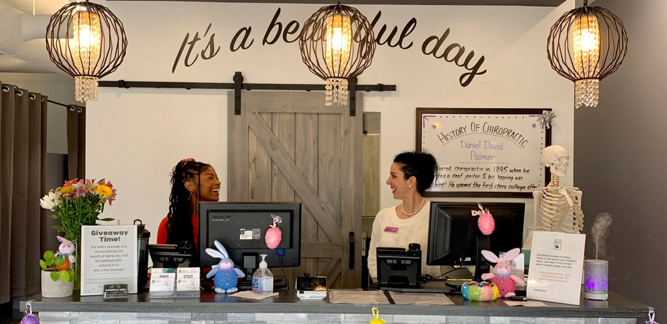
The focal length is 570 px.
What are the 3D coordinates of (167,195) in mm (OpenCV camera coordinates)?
(-1308, 263, 4469)

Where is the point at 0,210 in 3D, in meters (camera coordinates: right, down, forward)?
(-3.10, 0.46, 5.29)

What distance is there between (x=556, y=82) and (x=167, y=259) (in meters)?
3.33

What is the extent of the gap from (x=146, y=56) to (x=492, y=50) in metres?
2.77

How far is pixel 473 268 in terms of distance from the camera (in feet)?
12.0

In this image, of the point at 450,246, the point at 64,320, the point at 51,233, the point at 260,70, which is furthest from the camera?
the point at 51,233

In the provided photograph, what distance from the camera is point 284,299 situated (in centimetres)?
269

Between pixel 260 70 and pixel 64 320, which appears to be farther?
pixel 260 70

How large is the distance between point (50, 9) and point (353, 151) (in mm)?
3483

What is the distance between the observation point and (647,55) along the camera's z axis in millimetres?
4805

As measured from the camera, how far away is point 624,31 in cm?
303

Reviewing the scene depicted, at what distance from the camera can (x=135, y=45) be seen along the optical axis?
4.46 metres

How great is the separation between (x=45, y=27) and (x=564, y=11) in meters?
4.31

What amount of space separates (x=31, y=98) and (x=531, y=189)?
16.3 feet

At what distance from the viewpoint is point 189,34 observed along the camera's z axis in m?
4.49

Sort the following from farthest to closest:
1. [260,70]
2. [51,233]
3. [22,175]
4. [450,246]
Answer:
[51,233]
[22,175]
[260,70]
[450,246]

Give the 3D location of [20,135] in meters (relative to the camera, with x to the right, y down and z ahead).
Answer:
(-3.10, -0.26, 5.61)

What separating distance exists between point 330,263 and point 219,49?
1.91 metres

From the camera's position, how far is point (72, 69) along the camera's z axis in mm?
2828

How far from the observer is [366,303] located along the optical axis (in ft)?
8.52

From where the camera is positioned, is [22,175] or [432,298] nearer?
[432,298]

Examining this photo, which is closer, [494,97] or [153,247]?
[153,247]

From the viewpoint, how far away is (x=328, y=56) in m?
2.94
